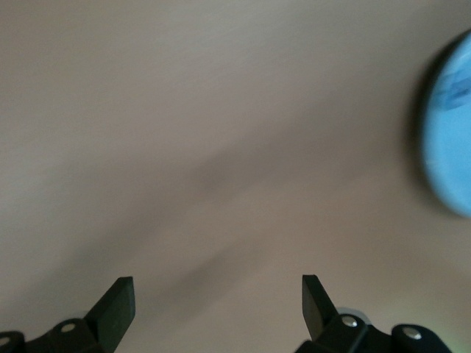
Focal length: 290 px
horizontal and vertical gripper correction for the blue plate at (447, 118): Right 22 centimetres; up 10 centimetres
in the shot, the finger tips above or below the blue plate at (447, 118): Below
